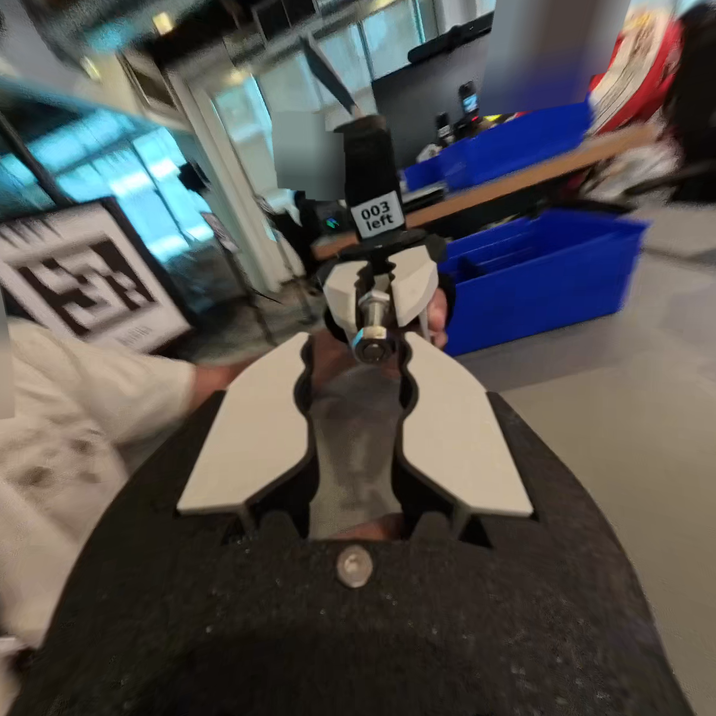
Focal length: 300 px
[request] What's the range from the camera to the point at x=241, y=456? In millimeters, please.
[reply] It's about 72 millimeters away.
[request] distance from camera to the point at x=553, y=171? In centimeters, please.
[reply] Depth: 64.0 centimeters.
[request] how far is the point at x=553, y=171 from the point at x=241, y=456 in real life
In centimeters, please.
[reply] Looks like 83.5 centimeters.
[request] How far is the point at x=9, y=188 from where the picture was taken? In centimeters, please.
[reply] Estimated at 306.0 centimeters.
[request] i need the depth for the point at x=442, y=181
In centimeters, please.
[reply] About 141.0 centimeters from the camera.
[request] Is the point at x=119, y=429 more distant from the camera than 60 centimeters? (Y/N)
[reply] N
